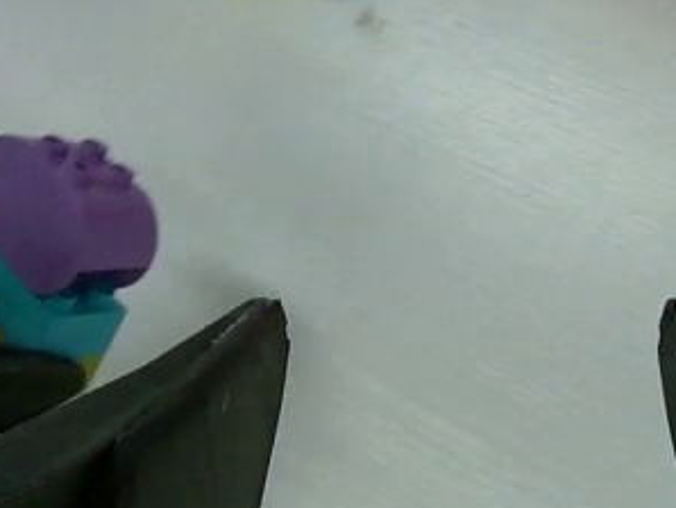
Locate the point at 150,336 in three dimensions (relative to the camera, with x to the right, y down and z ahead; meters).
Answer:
(-0.082, 0.036, 0.418)

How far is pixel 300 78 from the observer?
1.357ft

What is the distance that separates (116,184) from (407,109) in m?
0.14

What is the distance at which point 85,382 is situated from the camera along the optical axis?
1.069ft

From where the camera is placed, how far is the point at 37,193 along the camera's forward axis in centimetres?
30.5

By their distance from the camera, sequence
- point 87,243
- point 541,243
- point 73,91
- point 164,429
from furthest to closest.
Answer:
point 73,91 → point 541,243 → point 87,243 → point 164,429

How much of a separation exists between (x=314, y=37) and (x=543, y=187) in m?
0.13

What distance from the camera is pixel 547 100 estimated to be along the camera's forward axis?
1.197 ft

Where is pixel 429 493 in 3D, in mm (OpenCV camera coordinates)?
(37, 94, 356)

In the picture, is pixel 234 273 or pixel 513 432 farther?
pixel 234 273

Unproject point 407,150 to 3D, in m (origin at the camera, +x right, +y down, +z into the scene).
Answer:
(0.030, -0.045, 0.386)

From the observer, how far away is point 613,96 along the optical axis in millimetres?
354

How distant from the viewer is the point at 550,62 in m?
0.37

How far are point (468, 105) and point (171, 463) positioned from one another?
298 mm

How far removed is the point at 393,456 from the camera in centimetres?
36.4

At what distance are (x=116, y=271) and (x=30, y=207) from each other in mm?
34

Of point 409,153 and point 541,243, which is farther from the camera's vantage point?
point 409,153

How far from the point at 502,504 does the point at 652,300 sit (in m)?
0.10

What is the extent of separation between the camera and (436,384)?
36.2 centimetres

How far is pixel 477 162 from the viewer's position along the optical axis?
37.2cm

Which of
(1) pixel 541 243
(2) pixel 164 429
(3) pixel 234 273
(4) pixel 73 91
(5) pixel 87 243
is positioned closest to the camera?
(2) pixel 164 429

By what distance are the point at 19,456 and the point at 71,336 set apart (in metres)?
0.23

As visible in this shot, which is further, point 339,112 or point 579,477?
point 339,112
